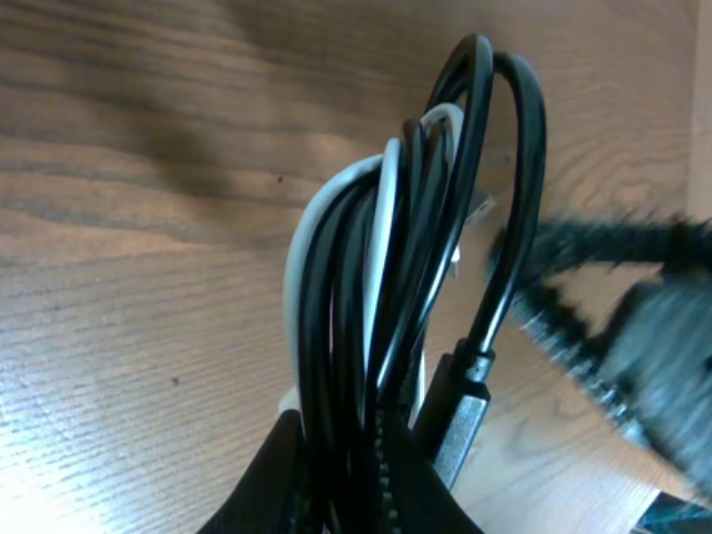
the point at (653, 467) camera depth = 0.725 m
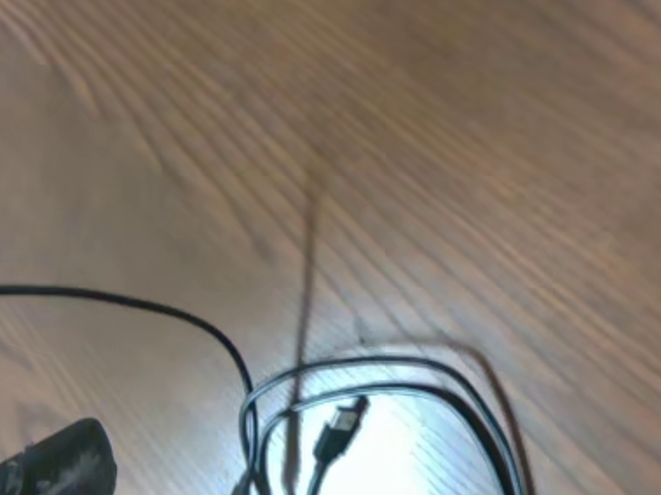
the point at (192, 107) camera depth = 0.374 m
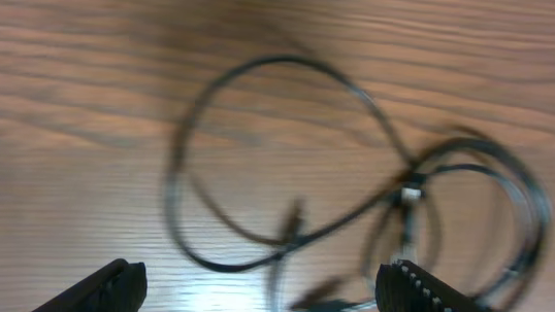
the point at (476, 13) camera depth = 0.259 m
